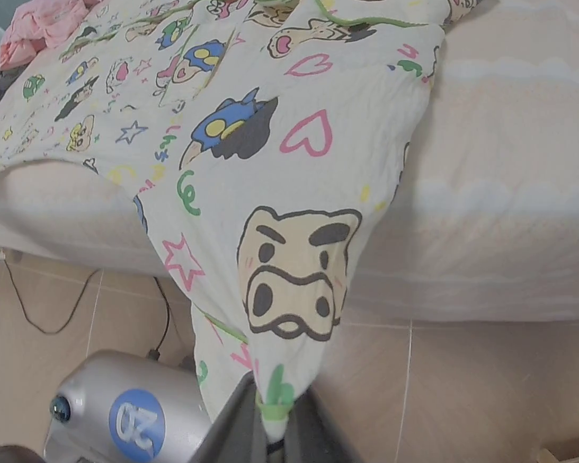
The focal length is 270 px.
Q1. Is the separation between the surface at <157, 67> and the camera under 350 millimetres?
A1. Yes.

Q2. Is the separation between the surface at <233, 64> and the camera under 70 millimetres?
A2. No.

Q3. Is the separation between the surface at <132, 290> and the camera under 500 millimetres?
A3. No.

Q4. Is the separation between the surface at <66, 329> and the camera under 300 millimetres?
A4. No.

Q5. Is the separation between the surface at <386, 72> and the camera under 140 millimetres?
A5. Yes.

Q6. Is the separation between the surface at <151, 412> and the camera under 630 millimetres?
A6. Yes.

